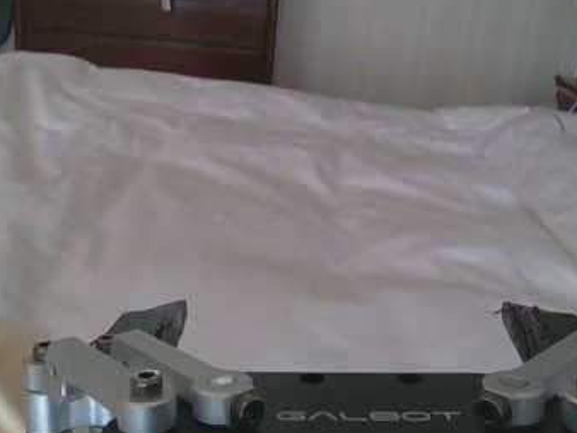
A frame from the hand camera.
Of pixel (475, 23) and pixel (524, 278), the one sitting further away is pixel (475, 23).
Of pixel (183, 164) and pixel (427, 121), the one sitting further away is pixel (427, 121).
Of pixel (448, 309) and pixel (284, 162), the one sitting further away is pixel (284, 162).
